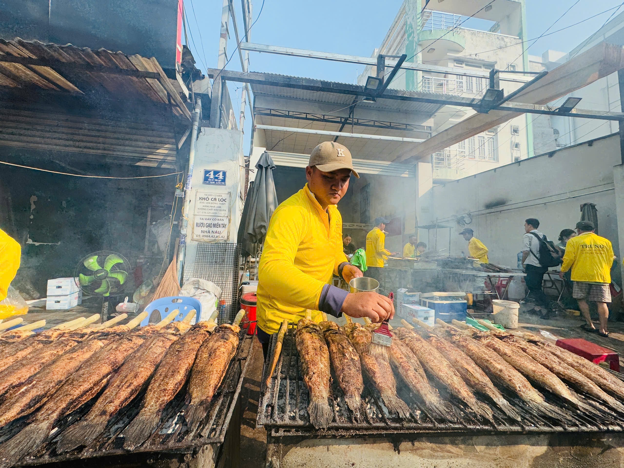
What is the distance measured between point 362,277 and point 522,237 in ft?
43.2

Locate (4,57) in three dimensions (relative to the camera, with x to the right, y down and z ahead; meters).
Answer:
(-4.78, -2.75, 4.09)

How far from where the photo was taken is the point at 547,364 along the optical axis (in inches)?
82.5

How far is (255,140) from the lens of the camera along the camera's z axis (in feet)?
37.6

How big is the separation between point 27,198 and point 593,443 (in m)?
11.9

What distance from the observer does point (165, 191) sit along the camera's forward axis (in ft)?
27.1

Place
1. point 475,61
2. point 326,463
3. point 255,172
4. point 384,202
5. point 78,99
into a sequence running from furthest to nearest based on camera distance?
point 475,61 > point 384,202 > point 255,172 > point 78,99 > point 326,463

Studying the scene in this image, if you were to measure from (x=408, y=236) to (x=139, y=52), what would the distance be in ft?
38.9

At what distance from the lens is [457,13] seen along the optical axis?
20047 millimetres

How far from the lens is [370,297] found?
1.72 meters

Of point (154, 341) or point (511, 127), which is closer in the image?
point (154, 341)

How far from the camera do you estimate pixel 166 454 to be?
1.38 meters

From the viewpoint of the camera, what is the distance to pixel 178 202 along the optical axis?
6.77 meters

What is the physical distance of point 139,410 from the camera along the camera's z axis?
60.2 inches

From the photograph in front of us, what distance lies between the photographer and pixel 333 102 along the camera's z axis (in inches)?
423

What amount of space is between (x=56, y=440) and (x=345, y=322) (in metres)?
5.62

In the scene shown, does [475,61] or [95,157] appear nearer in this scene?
[95,157]

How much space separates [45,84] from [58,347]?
5.60m

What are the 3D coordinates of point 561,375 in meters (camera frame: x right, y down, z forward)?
(1.91, 1.08, 2.01)

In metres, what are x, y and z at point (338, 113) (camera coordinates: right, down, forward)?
(1.10, -5.08, 11.07)

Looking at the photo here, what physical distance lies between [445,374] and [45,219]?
1076 cm

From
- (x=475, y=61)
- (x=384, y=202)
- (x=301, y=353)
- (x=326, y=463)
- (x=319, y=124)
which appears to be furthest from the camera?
(x=475, y=61)

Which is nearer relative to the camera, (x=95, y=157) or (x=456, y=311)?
(x=456, y=311)
